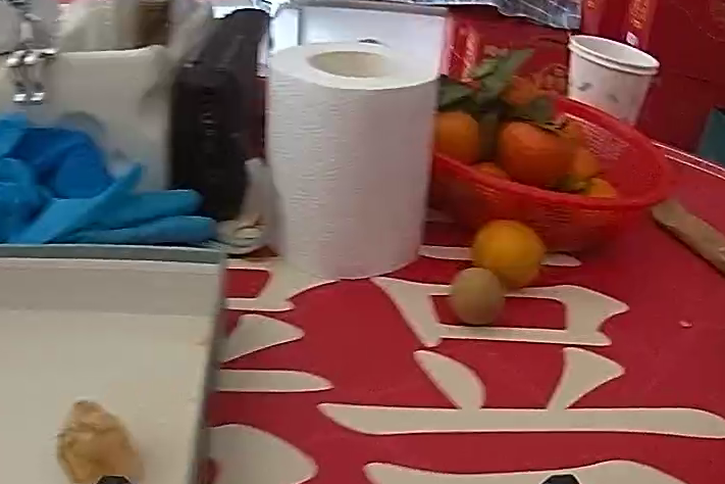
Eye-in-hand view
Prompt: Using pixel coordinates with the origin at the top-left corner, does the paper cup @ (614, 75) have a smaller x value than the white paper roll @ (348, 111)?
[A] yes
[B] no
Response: B

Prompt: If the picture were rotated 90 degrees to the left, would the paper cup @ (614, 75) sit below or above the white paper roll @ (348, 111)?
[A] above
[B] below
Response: A

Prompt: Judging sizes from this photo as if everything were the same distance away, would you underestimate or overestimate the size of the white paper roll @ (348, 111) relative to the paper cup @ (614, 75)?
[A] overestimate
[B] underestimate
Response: A

